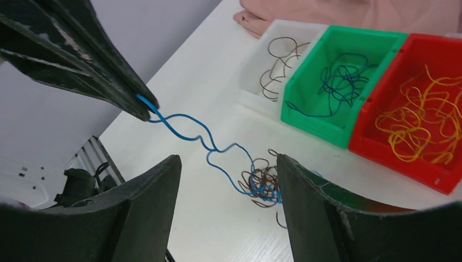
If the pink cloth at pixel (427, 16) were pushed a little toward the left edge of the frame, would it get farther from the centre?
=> No.
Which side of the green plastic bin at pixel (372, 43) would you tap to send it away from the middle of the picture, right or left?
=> Left.
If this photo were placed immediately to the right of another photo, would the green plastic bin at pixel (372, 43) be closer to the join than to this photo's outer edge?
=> No.
